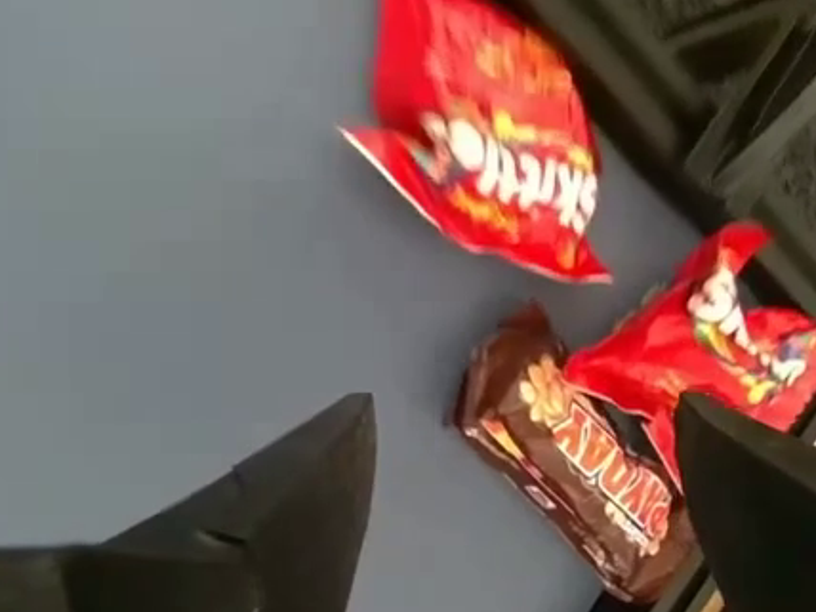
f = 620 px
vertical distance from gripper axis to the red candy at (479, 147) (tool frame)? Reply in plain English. In the eye-in-hand camera, the up/down gap between the gripper's aim and the red candy at (479, 147) is 0.042 m up.
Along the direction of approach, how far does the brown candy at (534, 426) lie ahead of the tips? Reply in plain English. The axial distance from the jaws to the brown candy at (534, 426) is 0.039 m.
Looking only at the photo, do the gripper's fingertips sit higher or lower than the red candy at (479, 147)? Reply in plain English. In the photo, the gripper's fingertips appear lower than the red candy at (479, 147).
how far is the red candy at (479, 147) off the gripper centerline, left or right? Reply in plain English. Taken left-right from the claw, the red candy at (479, 147) is located 0.008 m left.
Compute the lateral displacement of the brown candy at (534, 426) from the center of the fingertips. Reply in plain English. Laterally, the brown candy at (534, 426) lies away from the gripper tips by 0.006 m right.
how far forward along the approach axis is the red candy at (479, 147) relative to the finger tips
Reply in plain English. For the fingertips to be even with the red candy at (479, 147), the arm must advance 0.045 m.
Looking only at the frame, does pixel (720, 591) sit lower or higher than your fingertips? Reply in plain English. In the frame, pixel (720, 591) appears lower than the fingertips.
